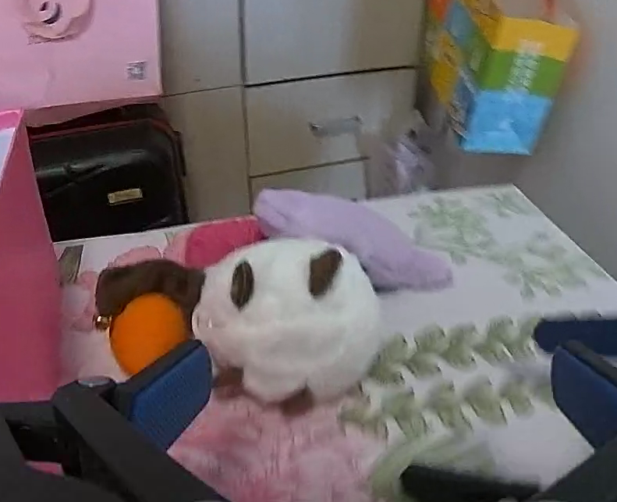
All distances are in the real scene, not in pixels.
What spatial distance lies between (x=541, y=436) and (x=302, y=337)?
12.4 centimetres

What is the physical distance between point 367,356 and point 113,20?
0.687m

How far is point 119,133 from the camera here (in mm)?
805

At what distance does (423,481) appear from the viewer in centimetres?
22.0

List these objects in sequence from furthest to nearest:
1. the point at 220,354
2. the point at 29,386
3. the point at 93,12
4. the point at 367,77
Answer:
the point at 367,77
the point at 93,12
the point at 220,354
the point at 29,386

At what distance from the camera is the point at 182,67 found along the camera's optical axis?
954mm

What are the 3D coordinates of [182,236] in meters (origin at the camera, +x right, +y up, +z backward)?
(-0.083, 0.009, -0.377)

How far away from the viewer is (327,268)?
9.40 inches

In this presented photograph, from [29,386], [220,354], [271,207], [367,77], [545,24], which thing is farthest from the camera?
[367,77]

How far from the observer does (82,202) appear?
783 mm

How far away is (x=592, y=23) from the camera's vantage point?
59.9 cm

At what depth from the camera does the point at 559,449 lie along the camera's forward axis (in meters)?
0.243

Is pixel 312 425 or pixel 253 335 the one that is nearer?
pixel 253 335

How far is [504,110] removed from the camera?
0.692 m

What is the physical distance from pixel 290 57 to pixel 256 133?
0.516 feet

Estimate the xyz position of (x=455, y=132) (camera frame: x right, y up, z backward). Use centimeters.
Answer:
(19.8, 16.1, -76.0)

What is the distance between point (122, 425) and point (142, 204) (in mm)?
768

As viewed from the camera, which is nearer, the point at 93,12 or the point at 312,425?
the point at 312,425

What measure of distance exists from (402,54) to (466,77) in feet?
1.298

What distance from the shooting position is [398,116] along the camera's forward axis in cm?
115.4

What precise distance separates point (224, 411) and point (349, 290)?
0.087 meters

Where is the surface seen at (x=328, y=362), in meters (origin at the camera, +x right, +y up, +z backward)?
(0.008, -0.047, -0.245)

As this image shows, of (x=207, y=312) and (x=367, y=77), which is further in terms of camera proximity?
(x=367, y=77)
